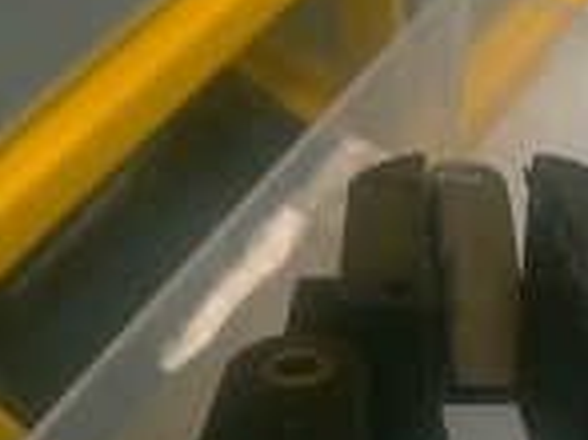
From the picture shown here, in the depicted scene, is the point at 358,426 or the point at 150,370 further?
the point at 150,370

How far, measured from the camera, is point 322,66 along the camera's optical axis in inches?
8.50

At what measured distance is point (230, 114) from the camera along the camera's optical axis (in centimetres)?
25.1

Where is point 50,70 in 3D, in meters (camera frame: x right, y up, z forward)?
(-0.032, 0.020, 0.119)

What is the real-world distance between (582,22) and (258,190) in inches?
2.42

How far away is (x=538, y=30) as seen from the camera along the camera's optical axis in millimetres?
150

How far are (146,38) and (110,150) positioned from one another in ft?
0.06

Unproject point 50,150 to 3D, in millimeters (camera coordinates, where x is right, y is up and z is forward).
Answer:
(-32, 10, 121)

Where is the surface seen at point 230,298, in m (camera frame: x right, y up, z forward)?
(-0.010, -0.012, 0.138)

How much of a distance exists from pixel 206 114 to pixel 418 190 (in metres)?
0.16

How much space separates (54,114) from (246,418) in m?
0.07

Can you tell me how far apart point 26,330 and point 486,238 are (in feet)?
0.55

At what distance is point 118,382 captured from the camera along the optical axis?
0.13 metres

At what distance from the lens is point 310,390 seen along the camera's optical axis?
0.07 meters

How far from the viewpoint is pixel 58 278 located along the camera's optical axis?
0.792ft

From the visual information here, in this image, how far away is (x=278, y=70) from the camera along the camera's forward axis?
23.3 cm

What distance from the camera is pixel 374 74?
0.15 metres

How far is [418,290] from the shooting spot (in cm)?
8.0

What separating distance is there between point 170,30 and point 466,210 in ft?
0.18
